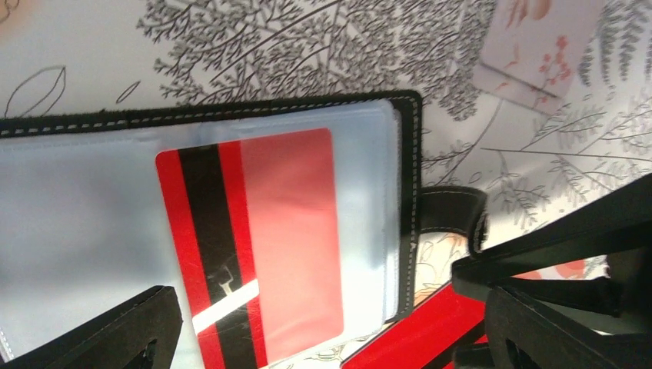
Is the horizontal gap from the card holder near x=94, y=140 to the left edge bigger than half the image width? no
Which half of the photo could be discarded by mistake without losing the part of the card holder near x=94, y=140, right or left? right
